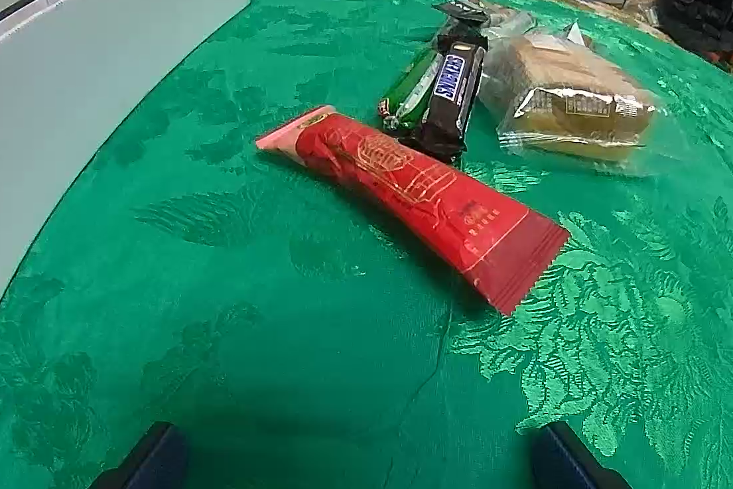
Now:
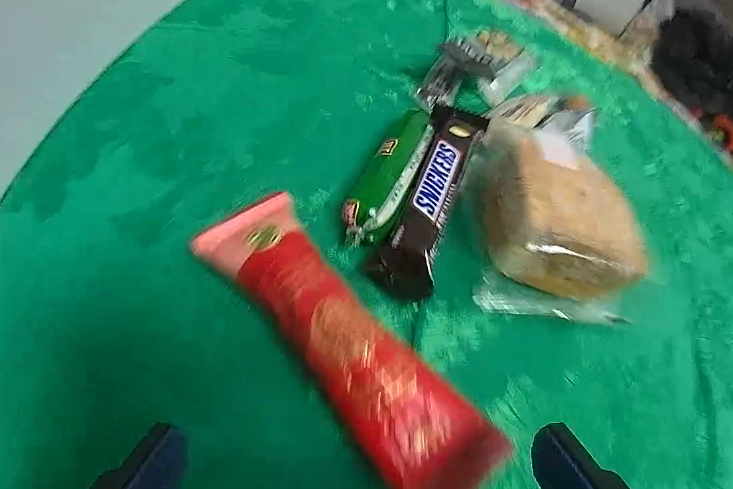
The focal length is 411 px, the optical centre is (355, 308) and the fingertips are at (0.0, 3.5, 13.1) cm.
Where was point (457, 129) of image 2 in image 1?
[460, 46]
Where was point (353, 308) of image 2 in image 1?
[391, 140]
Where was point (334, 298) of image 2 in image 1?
[373, 135]
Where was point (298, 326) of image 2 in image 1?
[348, 162]
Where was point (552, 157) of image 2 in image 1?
[544, 46]
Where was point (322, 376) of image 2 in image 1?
[373, 191]
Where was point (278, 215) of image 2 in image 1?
[321, 112]
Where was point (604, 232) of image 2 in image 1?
[608, 86]
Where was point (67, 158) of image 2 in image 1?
[143, 128]
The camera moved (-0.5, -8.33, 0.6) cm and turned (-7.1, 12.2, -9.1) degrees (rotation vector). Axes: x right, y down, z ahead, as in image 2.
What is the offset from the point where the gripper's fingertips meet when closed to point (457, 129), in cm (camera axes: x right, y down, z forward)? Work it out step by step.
In image 1: (460, 46)
Lens distortion: too large to triangulate
Depth by eye ~ 19.3 cm
Right of the camera ~ 5.2 cm
Down from the camera ~ -9.3 cm
Offset = (right, down, depth) - fingertips = (5.2, -9.3, 19.3) - (0.0, 3.5, 13.1) = (5.2, -12.8, 6.2) cm
Would the fingertips close on that exact spot? no
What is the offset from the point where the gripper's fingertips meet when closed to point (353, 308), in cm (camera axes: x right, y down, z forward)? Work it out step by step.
In image 1: (391, 140)
Lens distortion: small
Without the rotation = (391, 140) rotated by (7.1, -12.2, 9.1) degrees = (335, 79)
Parallax in y = 79 - 308 = -229 px
Pixels from centre = 79 - 308 = -229 px
Depth = (focal length * move down - pixels from centre * move ahead) / parallax = (411 * (-8.33) - (-229) * 0.6) / (-229) = (-3423.63 - (-137.4)) / (-229) = -3286.23 / (-229) = 14.4 cm
Right of the camera = (x - centre x) * depth / focal length = (353 - 355) * 14.4 / 411 = -0.1 cm
Down from the camera = (y - centre y) * depth / focal length = (308 - 308) * 14.4 / 411 = 0.0 cm
Offset = (right, down, depth) - fingertips = (-0.1, 0.0, 14.4) - (0.0, 3.5, 13.1) = (-0.1, -3.5, 1.3) cm
Would the fingertips close on that exact spot? no
